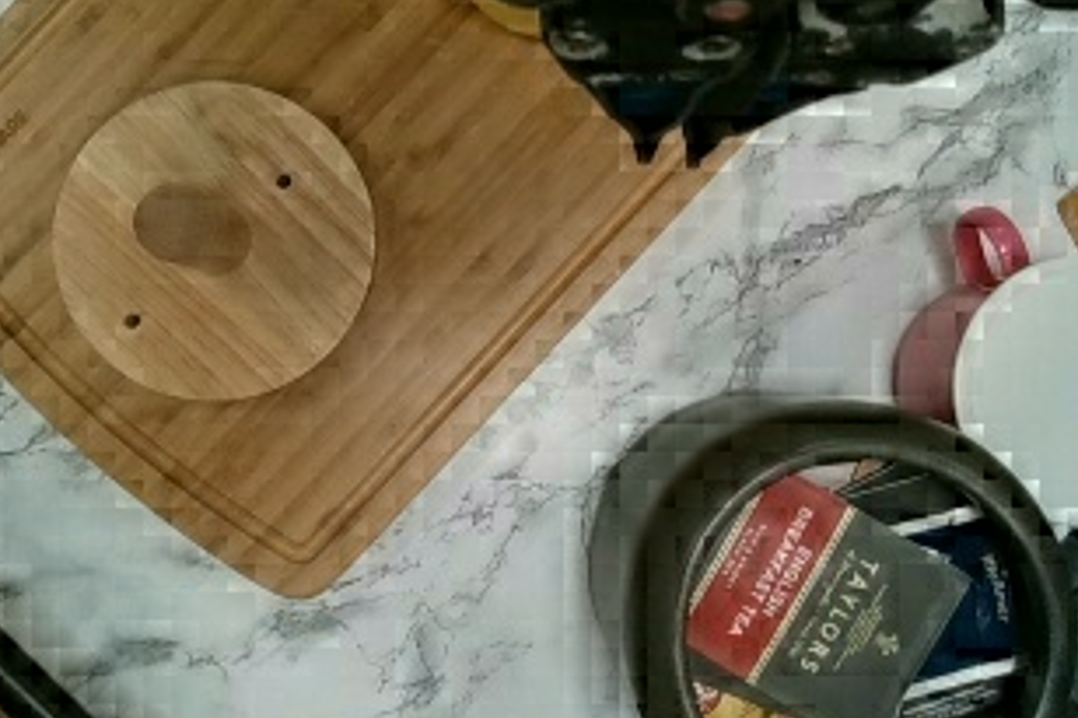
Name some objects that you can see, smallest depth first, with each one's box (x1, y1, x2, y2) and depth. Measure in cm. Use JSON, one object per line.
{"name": "round wooden lid", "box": [52, 81, 374, 399], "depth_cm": 43.6}
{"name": "red mug", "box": [892, 207, 1029, 424], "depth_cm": 48.2}

